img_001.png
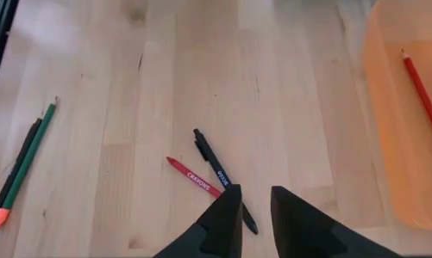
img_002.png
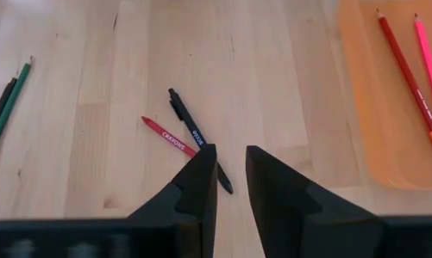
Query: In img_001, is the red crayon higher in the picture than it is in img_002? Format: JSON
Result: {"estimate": "no"}
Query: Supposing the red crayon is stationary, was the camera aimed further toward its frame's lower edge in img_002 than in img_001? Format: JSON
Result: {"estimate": "yes"}
